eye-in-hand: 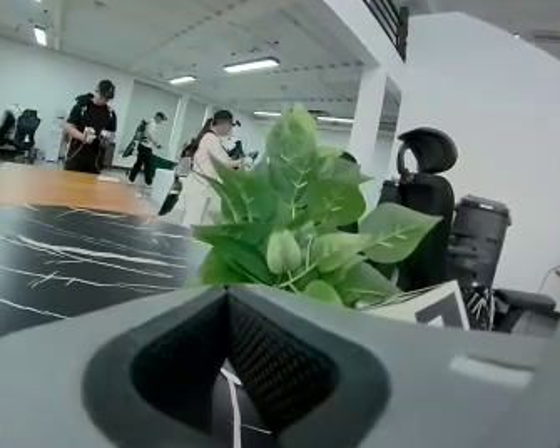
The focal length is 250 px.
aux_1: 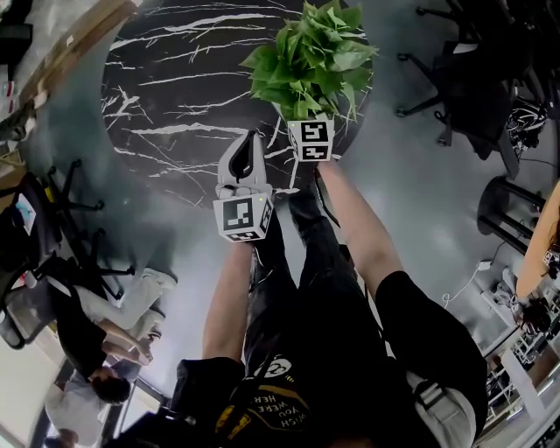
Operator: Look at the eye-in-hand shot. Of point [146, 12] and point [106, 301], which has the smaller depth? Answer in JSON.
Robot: {"value": "point [106, 301]"}
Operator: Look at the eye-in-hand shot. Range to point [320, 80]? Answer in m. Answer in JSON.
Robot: {"value_m": 4.00}
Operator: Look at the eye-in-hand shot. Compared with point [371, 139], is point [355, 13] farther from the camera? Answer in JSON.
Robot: {"value": false}
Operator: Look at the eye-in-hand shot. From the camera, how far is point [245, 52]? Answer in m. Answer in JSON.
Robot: {"value_m": 3.44}
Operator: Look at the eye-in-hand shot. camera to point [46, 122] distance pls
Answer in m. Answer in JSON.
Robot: {"value_m": 3.34}
